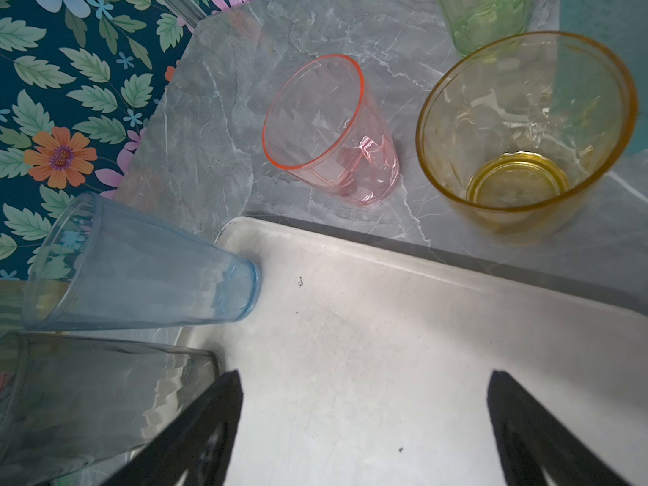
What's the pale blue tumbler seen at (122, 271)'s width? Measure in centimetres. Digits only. 7.8
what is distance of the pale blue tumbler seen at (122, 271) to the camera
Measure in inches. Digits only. 7.1
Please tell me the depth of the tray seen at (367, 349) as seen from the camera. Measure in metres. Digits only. 0.212
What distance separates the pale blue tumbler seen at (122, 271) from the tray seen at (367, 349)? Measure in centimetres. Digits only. 17.0
